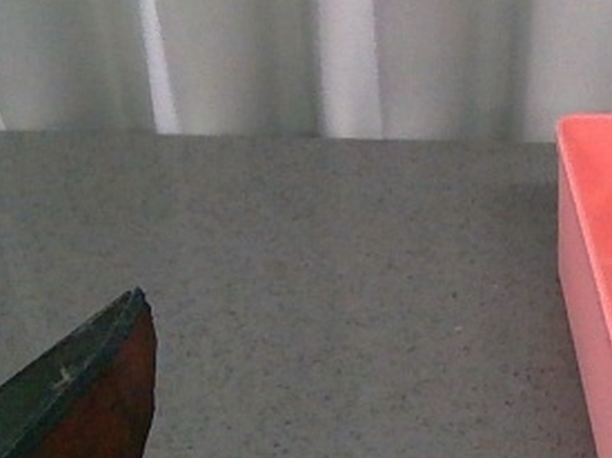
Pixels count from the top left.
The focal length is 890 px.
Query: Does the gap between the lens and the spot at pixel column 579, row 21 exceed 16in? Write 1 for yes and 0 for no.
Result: 1
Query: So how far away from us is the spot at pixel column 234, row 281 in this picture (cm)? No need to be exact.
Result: 58cm
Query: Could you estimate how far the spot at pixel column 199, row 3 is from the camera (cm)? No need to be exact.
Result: 68cm
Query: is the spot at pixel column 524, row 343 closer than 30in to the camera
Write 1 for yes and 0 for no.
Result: 1
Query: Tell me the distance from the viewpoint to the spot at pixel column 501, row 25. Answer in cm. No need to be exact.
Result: 67cm
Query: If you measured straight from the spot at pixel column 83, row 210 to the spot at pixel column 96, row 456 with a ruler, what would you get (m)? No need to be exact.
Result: 0.59m
